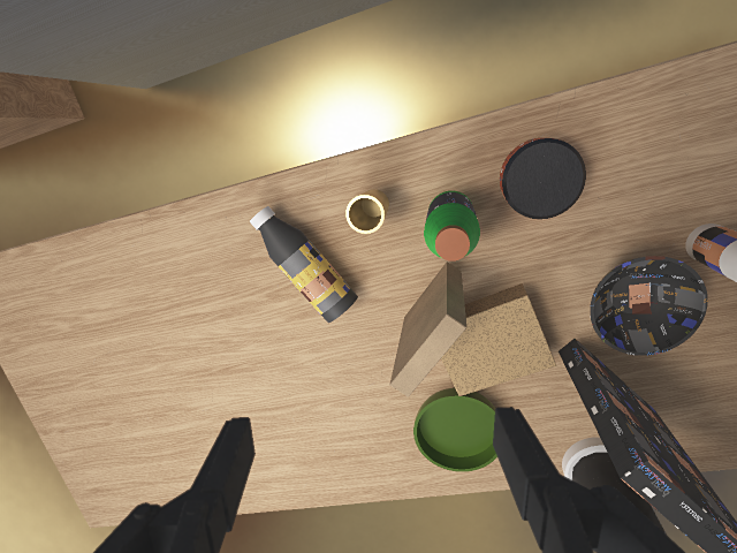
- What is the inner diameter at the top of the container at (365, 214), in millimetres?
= 36
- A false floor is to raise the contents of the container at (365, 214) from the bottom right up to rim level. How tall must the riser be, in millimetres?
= 64
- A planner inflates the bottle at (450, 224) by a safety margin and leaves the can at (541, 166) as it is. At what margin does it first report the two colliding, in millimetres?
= 35
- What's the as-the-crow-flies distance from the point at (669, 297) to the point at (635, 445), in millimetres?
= 214
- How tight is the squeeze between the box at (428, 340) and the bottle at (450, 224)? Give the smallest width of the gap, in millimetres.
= 32
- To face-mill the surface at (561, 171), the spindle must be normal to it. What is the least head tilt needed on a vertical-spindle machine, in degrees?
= 0
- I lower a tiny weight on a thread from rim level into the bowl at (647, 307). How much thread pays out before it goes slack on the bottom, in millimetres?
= 41
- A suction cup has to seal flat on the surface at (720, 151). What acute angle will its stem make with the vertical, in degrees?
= 0
